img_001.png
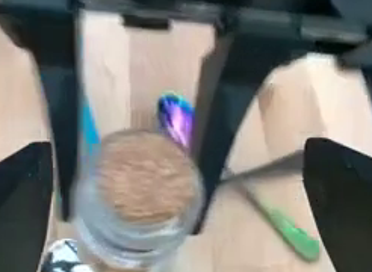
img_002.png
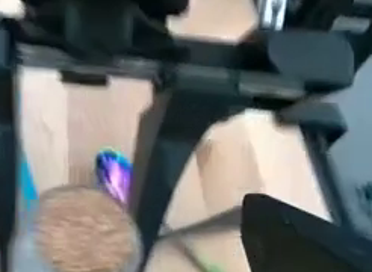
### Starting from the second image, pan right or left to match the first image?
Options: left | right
left

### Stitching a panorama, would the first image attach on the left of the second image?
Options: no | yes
yes

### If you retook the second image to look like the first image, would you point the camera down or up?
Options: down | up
down

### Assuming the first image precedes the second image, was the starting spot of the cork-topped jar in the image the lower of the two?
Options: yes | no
no

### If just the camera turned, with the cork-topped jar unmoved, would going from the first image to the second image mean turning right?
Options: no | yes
yes

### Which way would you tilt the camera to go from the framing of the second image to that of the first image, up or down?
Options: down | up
down

